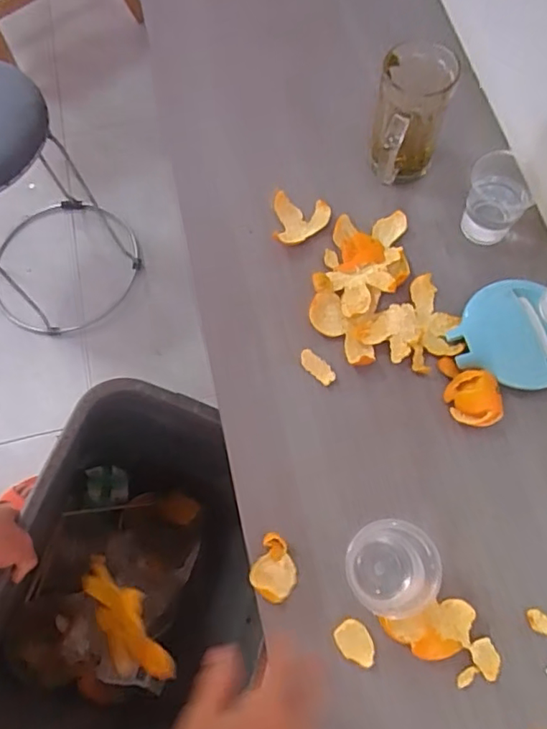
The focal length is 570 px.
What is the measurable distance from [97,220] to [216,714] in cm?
123.2

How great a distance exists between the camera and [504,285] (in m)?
0.599

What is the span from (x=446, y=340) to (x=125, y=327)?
0.864 meters

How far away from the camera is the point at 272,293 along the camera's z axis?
0.644m

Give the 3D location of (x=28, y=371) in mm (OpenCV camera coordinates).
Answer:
(-537, 15, 1244)

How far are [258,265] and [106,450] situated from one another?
1.260ft

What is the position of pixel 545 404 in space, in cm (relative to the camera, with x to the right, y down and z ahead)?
(27.3, 4.0, 57.2)

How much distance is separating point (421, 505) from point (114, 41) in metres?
1.479

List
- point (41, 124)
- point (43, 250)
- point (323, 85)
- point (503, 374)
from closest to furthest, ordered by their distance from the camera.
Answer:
point (503, 374)
point (41, 124)
point (323, 85)
point (43, 250)

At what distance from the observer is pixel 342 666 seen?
1.648ft

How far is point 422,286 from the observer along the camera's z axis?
24.19 inches

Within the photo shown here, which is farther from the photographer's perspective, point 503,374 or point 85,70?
point 85,70

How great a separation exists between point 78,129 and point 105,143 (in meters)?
0.095

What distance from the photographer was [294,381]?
0.597 meters

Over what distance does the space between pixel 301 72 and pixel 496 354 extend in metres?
0.741

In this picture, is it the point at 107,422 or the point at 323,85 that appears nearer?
the point at 107,422

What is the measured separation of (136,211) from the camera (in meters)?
1.526

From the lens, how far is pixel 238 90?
3.750 feet

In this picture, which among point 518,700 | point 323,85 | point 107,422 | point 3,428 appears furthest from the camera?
point 3,428

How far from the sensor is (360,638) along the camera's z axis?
1.652 ft

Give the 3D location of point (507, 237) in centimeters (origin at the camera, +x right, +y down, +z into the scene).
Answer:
(26.5, -14.3, 64.2)

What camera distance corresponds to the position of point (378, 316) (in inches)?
23.73

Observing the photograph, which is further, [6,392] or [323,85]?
[6,392]
